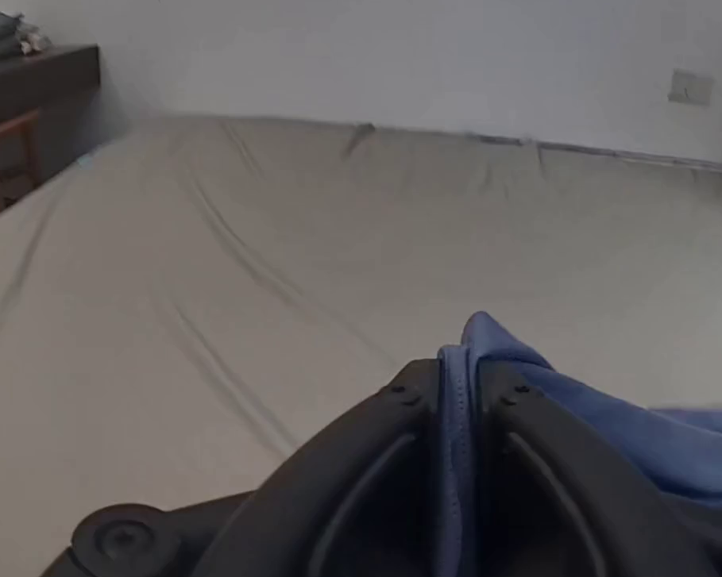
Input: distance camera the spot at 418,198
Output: 921 mm
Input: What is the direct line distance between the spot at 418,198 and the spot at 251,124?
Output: 647 mm
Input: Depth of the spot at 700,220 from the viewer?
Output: 853 mm
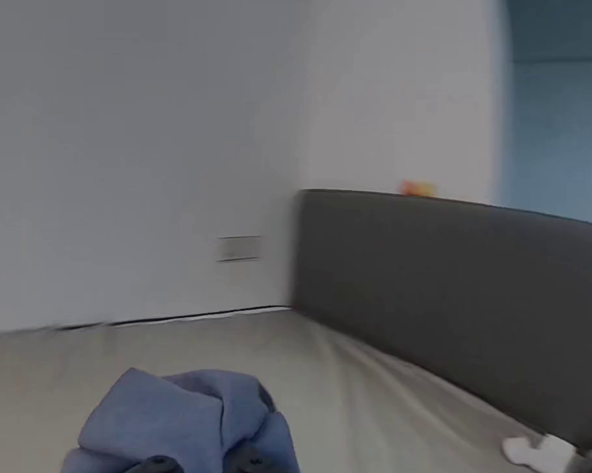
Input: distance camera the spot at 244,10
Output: 1336 mm
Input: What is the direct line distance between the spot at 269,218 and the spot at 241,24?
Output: 813 mm
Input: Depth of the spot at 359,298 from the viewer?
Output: 1258 mm
